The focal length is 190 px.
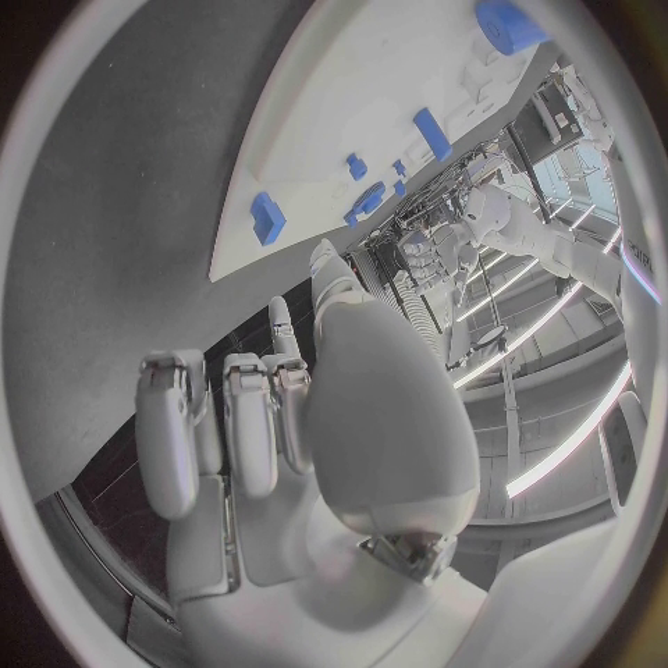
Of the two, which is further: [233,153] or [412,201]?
[412,201]

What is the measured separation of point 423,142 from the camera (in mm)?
176

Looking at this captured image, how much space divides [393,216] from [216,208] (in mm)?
815

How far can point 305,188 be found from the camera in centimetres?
14.8

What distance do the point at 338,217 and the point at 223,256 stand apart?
0.20m

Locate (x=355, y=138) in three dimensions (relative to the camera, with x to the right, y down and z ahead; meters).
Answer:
(0.019, -0.107, 0.101)

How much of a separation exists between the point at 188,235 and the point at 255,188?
5.3cm

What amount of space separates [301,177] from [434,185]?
2.162 feet

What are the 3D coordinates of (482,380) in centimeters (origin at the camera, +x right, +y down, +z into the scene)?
(298.5, 73.2, 286.7)

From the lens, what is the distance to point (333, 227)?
314mm

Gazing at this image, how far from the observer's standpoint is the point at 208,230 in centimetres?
11.3

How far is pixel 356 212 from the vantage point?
0.924ft

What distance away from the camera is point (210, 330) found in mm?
309

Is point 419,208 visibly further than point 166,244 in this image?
Yes

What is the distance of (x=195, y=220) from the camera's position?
3.80 inches

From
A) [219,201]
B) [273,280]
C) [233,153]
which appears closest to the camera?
[233,153]

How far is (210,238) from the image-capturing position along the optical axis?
4.88 inches
